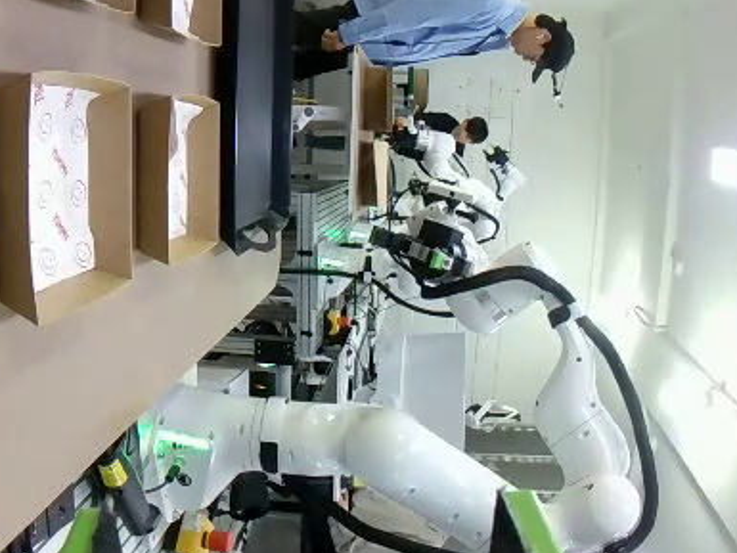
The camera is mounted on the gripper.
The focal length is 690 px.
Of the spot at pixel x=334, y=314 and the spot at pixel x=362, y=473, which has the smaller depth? I'd say the spot at pixel x=362, y=473.
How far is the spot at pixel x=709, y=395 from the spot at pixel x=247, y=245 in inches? 127.9 inches or so.
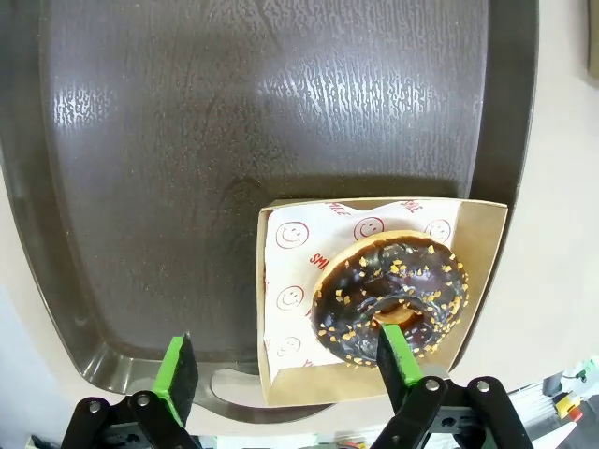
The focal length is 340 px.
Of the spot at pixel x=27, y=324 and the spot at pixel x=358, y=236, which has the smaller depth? I'd say the spot at pixel x=358, y=236.
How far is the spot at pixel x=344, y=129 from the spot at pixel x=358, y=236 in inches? 2.2 inches or so.
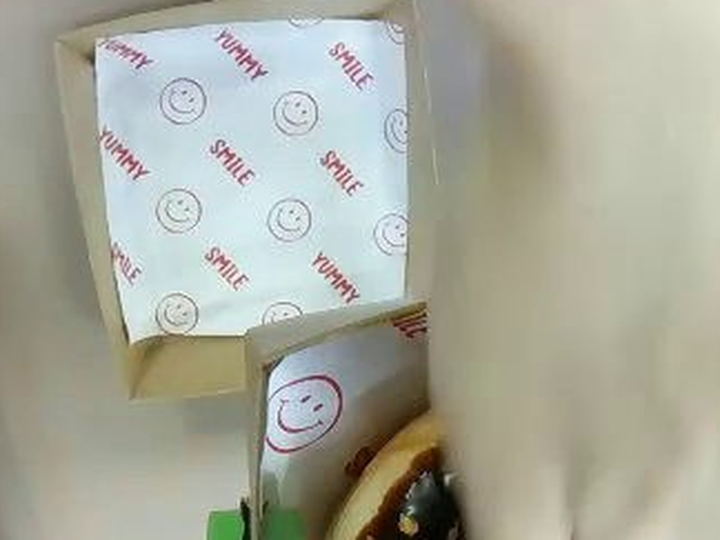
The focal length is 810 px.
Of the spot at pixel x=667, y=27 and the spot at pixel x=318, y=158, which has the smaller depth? I'd say the spot at pixel x=667, y=27.
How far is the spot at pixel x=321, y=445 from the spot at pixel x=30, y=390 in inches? 8.8 inches or so.
